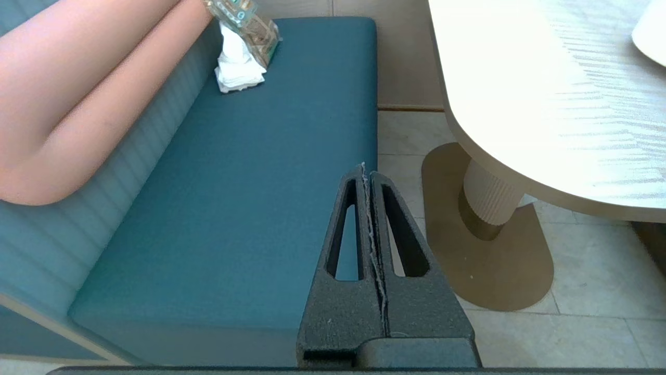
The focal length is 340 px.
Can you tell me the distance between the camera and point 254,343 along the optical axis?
0.563 meters

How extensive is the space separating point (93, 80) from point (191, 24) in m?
0.344

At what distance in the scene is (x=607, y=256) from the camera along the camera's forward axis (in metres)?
1.089

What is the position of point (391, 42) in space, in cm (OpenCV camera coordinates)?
(24.5, -62.9, 140.6)

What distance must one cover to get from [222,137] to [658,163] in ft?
2.527

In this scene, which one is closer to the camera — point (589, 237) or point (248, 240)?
point (248, 240)

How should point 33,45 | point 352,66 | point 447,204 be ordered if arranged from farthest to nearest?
point 447,204
point 352,66
point 33,45

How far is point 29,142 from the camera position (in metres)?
0.455

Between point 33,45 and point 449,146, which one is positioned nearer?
point 33,45

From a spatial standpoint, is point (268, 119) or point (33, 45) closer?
point (33, 45)

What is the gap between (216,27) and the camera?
1.010m

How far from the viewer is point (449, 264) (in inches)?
43.24

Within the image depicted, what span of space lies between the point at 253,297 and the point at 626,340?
1039mm

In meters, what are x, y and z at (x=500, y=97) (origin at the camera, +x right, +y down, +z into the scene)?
(0.208, -0.119, 0.417)

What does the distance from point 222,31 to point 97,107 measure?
499 millimetres

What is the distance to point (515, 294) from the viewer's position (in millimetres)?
1024

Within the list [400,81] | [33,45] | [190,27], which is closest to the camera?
[33,45]

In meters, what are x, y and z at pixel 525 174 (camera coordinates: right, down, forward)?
(0.188, -0.018, 0.328)

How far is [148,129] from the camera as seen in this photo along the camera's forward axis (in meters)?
0.749

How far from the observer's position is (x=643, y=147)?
0.354m

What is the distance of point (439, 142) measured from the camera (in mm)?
1471

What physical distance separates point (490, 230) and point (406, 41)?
0.833 metres

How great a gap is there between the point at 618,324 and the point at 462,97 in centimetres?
97.7
